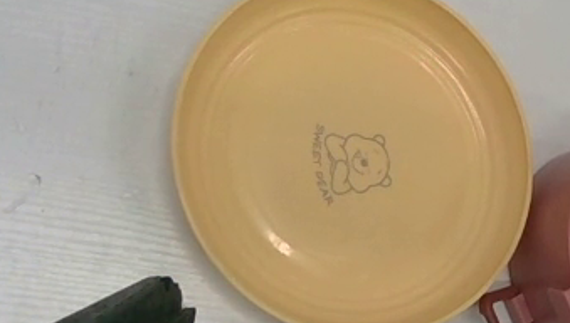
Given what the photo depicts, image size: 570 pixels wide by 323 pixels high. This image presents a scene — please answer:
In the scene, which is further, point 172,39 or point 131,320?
point 172,39

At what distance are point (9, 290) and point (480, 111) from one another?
10.37 inches

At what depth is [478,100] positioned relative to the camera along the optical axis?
0.422m

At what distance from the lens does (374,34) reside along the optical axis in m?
0.420

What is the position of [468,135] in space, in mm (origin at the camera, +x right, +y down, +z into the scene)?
(109, -16, 422)

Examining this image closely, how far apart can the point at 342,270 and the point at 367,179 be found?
0.174 ft

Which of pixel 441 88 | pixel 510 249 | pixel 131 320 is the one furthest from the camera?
pixel 441 88

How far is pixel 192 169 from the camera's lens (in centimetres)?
37.3

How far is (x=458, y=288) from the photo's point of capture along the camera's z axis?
387mm

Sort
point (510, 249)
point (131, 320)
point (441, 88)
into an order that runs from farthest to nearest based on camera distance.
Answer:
point (441, 88) → point (510, 249) → point (131, 320)

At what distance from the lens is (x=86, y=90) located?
385 millimetres

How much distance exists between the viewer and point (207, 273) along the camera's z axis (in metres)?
0.378

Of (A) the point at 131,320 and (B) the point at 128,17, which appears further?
(B) the point at 128,17

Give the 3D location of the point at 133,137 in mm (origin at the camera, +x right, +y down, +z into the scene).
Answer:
(-73, -11, 385)

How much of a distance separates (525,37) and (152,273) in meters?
0.271

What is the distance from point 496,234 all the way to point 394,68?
0.369 ft

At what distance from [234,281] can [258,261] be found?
0.084 feet

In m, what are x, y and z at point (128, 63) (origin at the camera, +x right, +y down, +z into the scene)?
(-0.076, -0.049, 0.393)

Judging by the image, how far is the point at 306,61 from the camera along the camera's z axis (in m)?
0.408

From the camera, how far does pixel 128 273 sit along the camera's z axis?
1.213ft

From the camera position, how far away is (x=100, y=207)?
374mm

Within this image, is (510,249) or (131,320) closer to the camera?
(131,320)

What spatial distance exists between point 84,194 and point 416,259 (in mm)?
173
